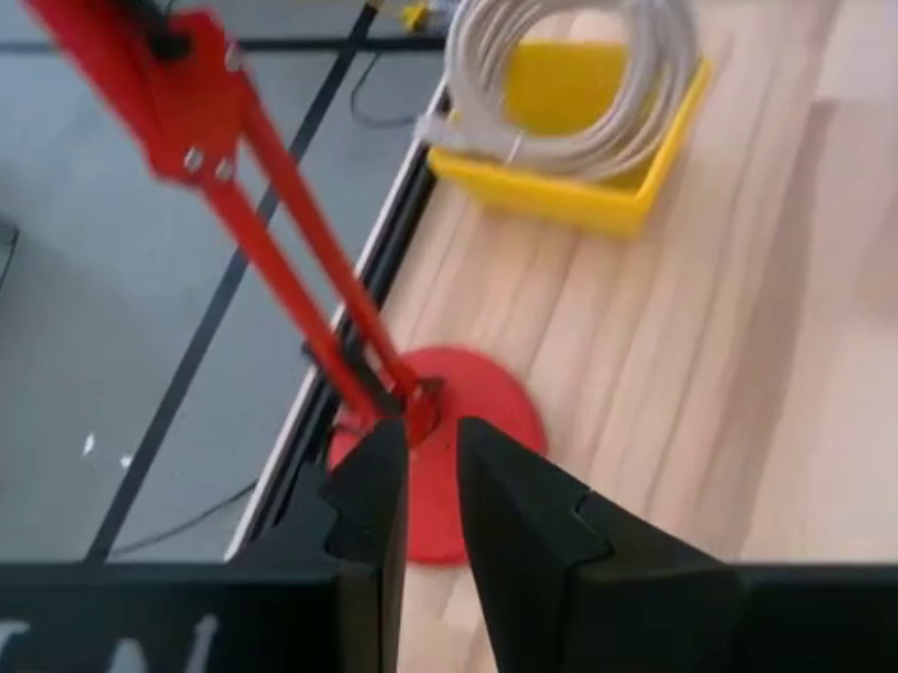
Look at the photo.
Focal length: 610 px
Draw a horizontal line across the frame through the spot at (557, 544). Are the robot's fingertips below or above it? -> The robot's fingertips appear above the spot at (557, 544) in the frame.
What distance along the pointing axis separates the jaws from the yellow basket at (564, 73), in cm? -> Around 37.4cm to go.
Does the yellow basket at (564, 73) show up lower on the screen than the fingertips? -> No.
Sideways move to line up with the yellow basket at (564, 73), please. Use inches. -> Should be 4.7in to the right.
